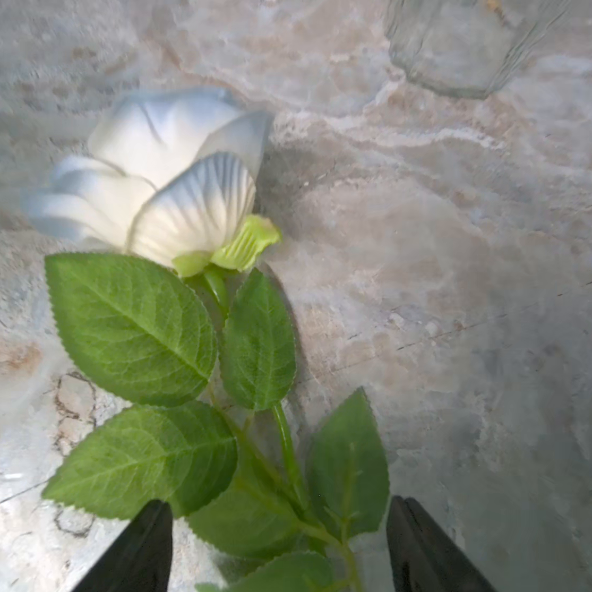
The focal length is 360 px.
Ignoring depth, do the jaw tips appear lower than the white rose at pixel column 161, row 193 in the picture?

Yes.

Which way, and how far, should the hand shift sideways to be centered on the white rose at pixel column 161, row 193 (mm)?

36 mm left.

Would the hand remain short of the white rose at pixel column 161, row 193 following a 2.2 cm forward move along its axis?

Yes.

